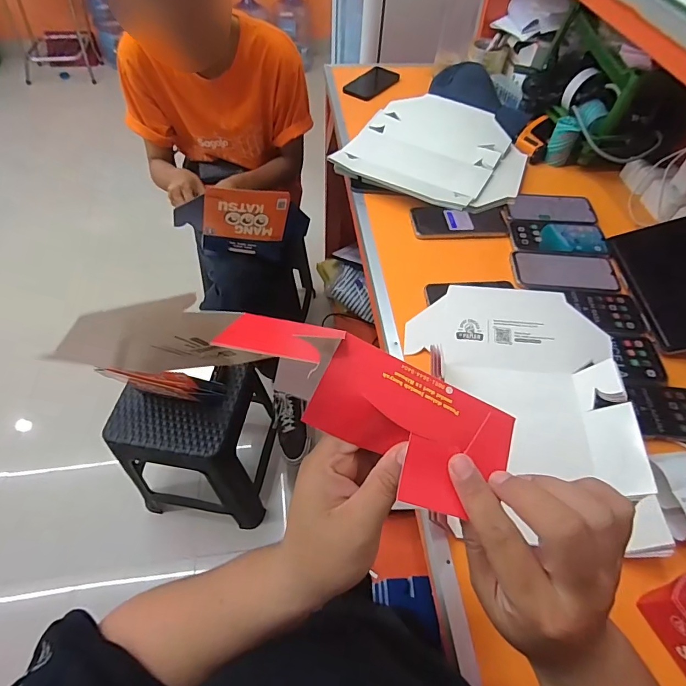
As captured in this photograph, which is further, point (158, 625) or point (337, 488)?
point (158, 625)

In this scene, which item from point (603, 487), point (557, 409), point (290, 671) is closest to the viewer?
point (603, 487)

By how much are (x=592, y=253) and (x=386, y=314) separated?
1.323 feet

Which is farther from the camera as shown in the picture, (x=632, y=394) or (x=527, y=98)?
(x=527, y=98)

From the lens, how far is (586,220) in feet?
2.569

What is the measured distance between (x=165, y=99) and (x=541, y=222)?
88.8 cm

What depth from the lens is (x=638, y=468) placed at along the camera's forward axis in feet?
1.577

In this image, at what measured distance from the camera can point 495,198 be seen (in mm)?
783

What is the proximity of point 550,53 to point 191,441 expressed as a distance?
119.6cm

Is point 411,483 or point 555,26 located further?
point 555,26

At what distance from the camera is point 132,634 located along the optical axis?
288 millimetres

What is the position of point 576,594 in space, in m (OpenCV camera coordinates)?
(0.104, 0.112, 0.186)

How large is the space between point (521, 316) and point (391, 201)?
0.341 metres

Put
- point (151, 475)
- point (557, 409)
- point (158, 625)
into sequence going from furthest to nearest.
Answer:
1. point (151, 475)
2. point (557, 409)
3. point (158, 625)

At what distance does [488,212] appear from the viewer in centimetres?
78.5

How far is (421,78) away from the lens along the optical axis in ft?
3.603

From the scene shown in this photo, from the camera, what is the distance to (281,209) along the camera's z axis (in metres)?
0.886

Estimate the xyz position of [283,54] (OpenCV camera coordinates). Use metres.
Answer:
(-0.128, -0.625, 0.900)

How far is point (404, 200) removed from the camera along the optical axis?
796mm

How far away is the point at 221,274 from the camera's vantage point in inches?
38.33

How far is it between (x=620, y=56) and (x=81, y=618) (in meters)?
1.108

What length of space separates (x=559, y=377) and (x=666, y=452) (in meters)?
0.154

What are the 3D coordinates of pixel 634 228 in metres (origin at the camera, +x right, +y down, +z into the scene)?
(0.542, -0.212, 0.774)
